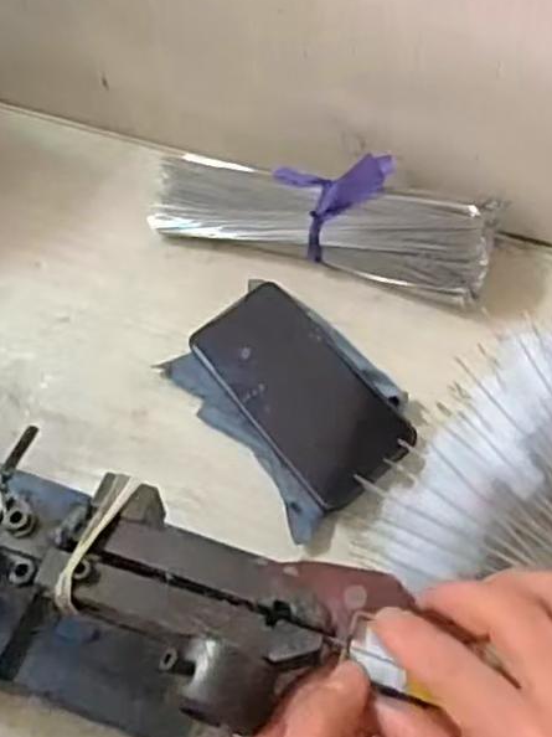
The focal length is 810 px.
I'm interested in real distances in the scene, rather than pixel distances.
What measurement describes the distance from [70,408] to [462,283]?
0.940 feet

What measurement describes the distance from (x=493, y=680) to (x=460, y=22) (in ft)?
1.322

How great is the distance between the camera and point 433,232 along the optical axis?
576 millimetres

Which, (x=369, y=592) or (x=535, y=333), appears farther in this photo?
(x=535, y=333)

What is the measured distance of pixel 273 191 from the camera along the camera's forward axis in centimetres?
60.4

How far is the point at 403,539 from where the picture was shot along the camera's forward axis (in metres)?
0.481

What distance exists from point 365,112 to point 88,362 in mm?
274

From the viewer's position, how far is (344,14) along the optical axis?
526 mm

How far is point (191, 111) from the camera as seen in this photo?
0.656m

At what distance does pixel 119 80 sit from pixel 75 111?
2.53 inches

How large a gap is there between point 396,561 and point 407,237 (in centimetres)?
23.0

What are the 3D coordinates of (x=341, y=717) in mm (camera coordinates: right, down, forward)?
(24, 121, 305)

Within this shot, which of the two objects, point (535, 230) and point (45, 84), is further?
point (45, 84)

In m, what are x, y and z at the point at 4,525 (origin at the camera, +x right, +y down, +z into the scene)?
(-0.113, 0.063, 0.364)

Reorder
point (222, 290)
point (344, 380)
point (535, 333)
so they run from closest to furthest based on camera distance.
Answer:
point (535, 333), point (344, 380), point (222, 290)

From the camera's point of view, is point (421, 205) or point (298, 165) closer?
point (421, 205)

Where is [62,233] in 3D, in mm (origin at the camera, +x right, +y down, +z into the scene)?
(-169, -110, 653)

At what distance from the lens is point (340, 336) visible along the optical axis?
0.581 metres

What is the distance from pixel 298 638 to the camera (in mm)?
334

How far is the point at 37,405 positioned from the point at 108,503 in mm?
233

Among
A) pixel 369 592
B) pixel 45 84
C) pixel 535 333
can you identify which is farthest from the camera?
pixel 45 84

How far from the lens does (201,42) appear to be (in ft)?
1.968

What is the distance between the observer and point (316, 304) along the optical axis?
606 mm
